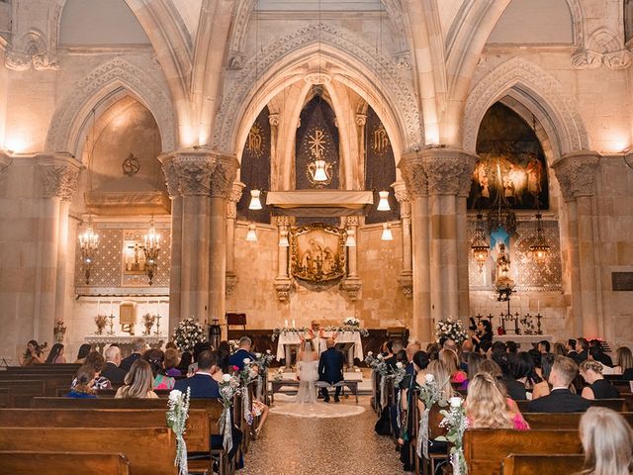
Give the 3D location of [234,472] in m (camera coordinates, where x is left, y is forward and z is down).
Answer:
(0.93, 7.92, 2.68)

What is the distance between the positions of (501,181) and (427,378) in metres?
16.3

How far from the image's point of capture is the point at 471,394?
5.08 meters

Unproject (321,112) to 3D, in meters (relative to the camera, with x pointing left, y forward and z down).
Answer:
(-0.20, 25.81, -4.65)

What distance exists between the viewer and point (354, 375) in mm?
18281

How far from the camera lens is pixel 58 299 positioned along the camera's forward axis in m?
17.0

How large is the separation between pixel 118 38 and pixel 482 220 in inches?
455

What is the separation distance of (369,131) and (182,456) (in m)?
20.9

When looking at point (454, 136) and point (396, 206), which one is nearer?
point (454, 136)

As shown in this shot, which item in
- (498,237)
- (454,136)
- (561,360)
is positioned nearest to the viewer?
(561,360)

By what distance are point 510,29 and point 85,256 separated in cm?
1302

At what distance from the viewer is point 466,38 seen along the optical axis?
15828 millimetres

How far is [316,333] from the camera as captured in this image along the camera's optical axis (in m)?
17.0

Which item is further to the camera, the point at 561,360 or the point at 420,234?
the point at 420,234

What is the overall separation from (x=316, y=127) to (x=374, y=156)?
2.63 meters

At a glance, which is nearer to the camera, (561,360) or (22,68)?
(561,360)

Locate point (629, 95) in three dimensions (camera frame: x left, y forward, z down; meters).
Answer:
(-7.47, 16.58, -3.39)

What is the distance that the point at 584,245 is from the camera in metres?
16.3

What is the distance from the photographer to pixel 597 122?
16.8 metres

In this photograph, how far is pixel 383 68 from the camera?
57.7 ft

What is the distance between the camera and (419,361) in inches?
316

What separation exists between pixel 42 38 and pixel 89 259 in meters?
6.19

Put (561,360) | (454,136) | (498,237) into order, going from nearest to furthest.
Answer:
1. (561,360)
2. (454,136)
3. (498,237)
